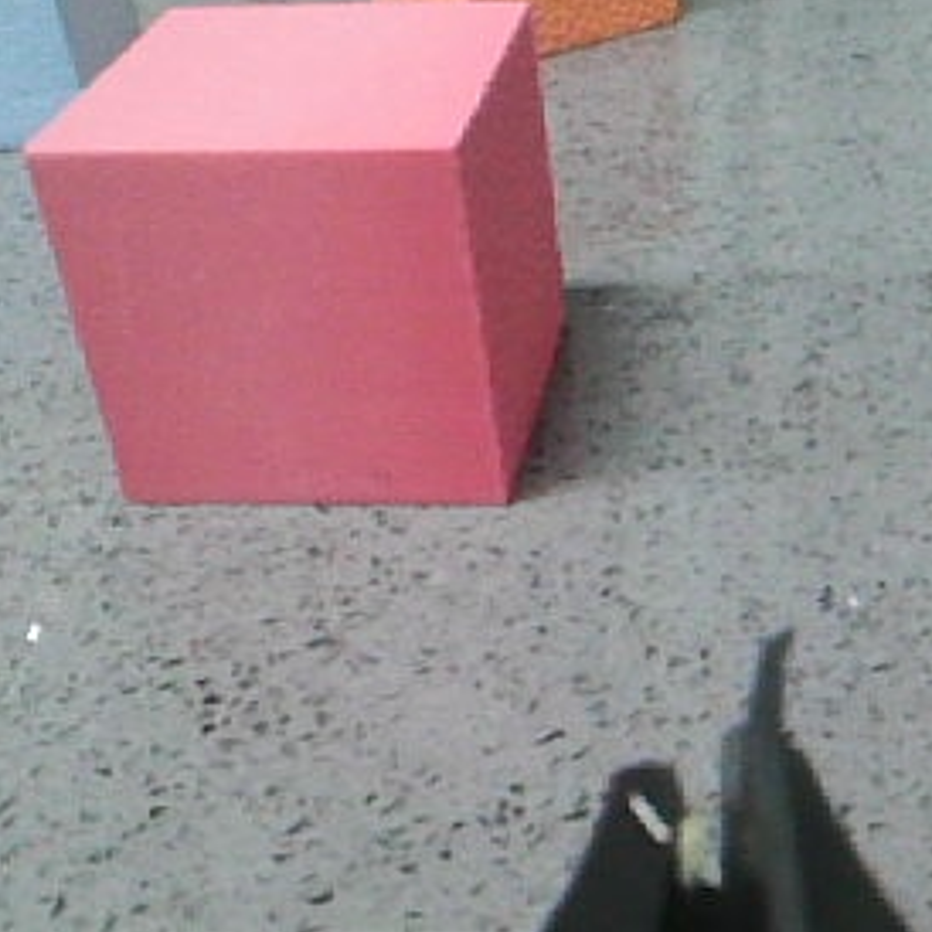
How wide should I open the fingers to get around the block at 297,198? approximately 8.0 cm
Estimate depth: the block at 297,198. approximately 23.4 cm
